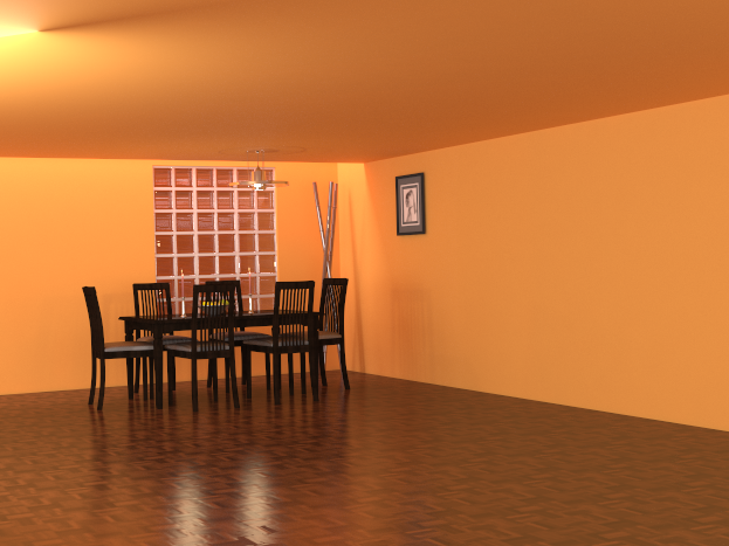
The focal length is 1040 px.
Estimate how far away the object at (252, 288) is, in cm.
729.7
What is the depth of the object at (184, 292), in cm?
700.3
